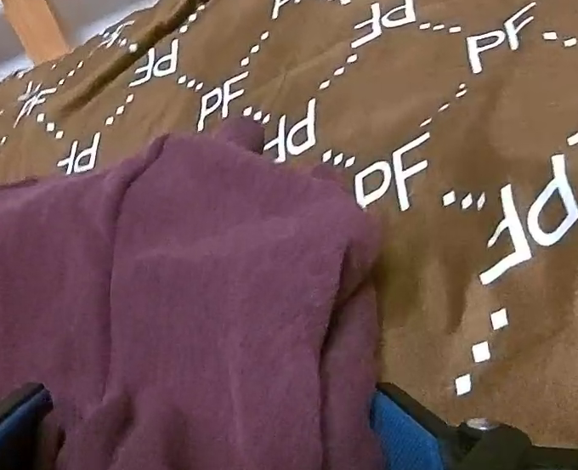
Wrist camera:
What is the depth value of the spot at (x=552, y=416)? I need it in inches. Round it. 4 in.
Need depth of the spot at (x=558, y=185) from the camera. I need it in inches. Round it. 6 in.
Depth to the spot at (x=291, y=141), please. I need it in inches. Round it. 11 in.
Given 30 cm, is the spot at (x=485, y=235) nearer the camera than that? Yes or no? Yes.
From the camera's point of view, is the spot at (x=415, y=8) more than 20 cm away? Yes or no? Yes.
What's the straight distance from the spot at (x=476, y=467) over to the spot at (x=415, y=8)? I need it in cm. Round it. 24 cm.
